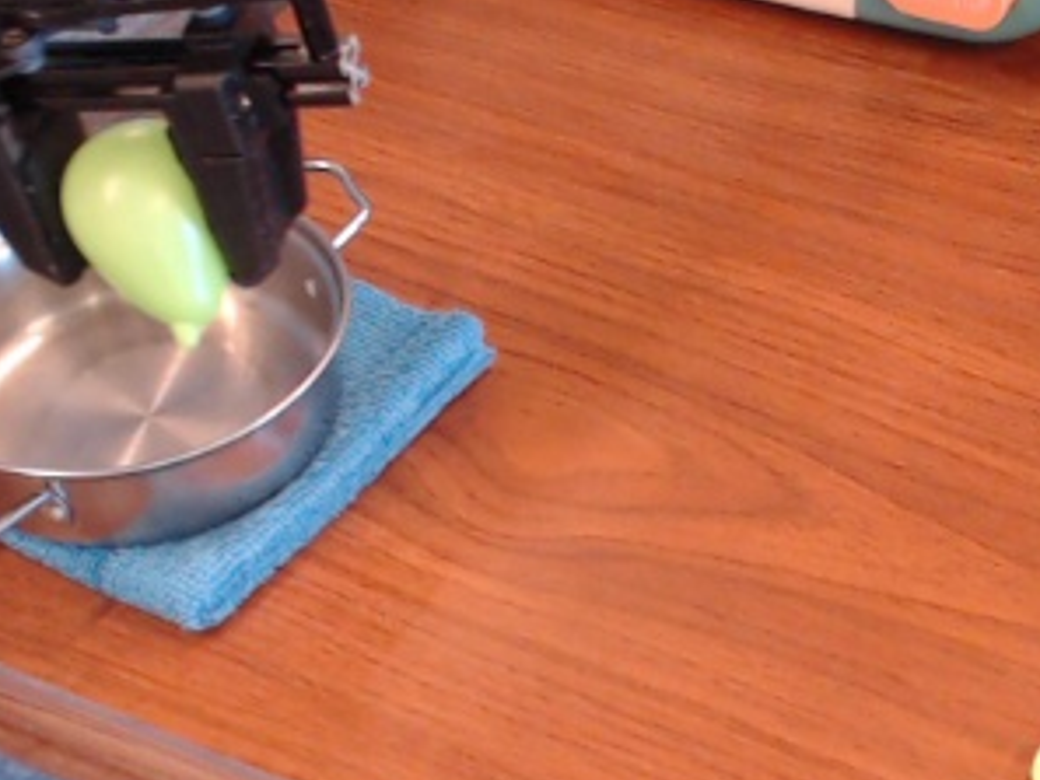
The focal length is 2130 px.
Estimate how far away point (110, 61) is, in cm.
40.7
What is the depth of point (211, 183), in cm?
41.1
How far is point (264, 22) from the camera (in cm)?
40.5
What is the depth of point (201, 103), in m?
0.397
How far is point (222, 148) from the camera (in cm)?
40.4
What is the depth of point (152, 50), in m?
0.408
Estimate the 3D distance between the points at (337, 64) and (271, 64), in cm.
1.3
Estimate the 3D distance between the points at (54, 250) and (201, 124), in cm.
5.4
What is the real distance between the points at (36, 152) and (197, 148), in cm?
4.3
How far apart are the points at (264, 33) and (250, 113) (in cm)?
1.7
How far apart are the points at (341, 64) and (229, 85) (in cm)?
2.1
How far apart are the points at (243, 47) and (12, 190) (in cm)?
6.0
